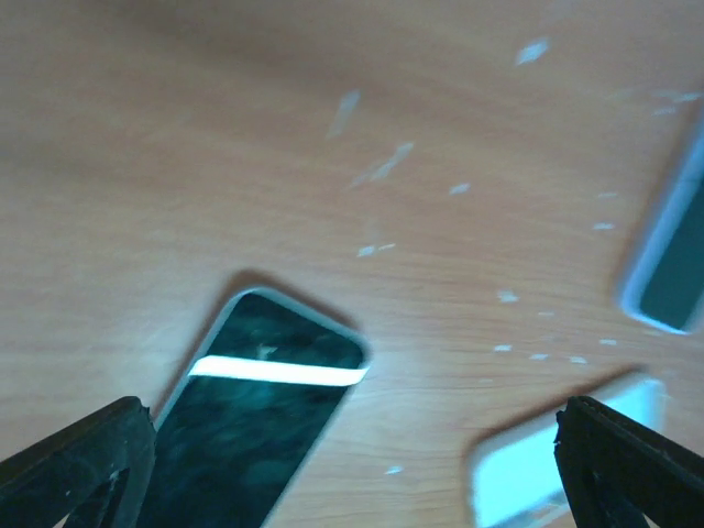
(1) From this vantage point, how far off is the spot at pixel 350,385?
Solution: 202 millimeters
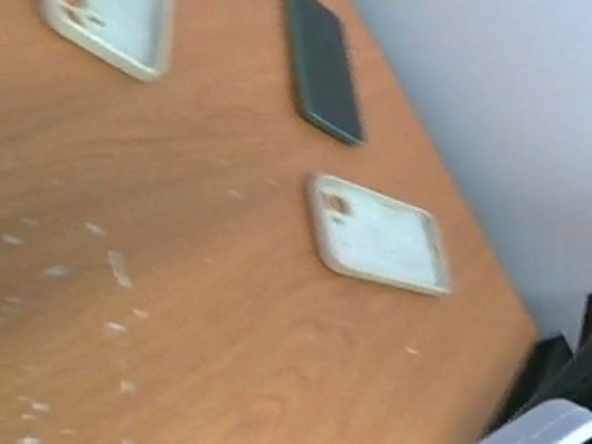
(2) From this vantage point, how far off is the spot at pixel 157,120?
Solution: 471 millimeters
